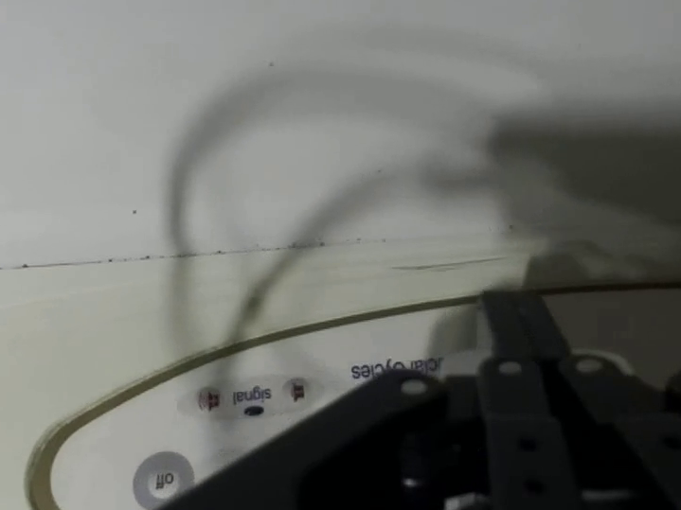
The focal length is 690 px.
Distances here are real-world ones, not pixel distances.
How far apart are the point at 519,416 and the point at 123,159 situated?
17.0cm

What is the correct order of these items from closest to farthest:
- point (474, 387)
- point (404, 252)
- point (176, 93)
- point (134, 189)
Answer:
point (474, 387), point (176, 93), point (134, 189), point (404, 252)

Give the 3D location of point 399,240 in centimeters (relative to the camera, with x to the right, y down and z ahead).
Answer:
(2.3, -0.5, 26.5)

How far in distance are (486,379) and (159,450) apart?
0.463 feet

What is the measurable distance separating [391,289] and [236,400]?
0.223 feet

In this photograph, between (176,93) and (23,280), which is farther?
(23,280)

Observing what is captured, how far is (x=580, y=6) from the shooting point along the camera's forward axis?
211 mm

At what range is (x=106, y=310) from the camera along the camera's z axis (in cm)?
24.9

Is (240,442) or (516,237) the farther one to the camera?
(516,237)

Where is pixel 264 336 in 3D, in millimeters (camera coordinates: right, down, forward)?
(-26, 29, 246)

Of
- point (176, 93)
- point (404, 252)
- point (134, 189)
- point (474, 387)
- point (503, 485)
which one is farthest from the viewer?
point (404, 252)

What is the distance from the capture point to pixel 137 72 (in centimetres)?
21.3

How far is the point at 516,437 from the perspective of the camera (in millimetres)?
98

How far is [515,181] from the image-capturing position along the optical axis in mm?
253

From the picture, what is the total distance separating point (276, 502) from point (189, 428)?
146 millimetres

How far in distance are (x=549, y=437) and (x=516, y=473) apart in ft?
0.034

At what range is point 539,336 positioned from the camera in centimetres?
13.8

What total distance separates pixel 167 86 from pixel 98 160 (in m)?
0.036

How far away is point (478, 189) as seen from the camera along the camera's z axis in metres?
0.254

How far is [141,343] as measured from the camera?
0.800ft

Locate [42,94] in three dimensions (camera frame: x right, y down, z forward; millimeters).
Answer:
(-89, -48, 215)

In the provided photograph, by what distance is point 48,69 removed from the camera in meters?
0.210

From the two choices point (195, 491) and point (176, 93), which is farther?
point (176, 93)
